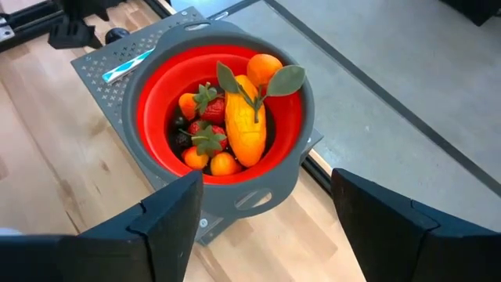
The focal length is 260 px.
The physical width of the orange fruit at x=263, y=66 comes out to 3.6 cm.
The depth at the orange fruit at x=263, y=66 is 28.2 cm.
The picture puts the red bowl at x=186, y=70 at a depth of 32.1 cm.
